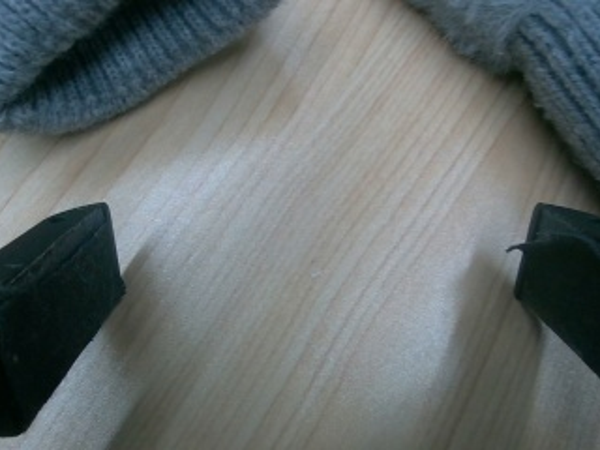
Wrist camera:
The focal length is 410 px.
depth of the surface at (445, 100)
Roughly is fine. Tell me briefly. 12 centimeters.
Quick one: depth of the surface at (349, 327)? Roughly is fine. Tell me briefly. About 9 centimeters.
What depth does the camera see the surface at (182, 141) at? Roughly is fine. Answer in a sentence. That's 11 centimeters.
